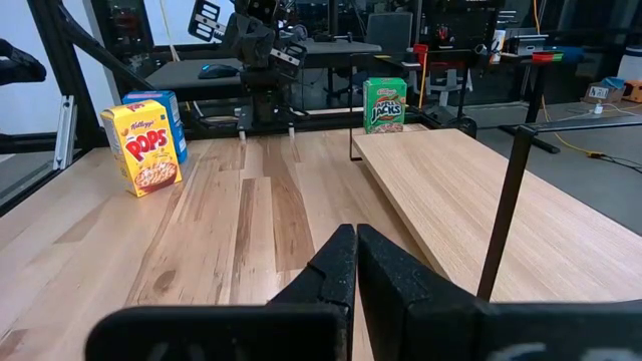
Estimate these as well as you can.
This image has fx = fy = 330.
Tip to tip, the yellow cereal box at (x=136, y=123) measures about 13 centimeters.
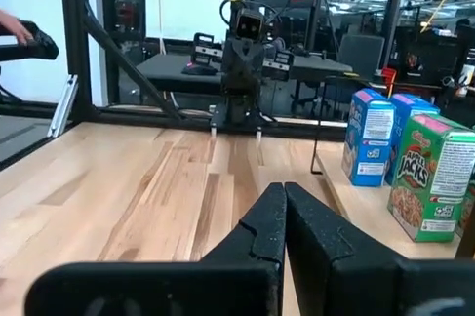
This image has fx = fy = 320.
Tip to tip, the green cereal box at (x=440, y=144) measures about 13 centimeters.
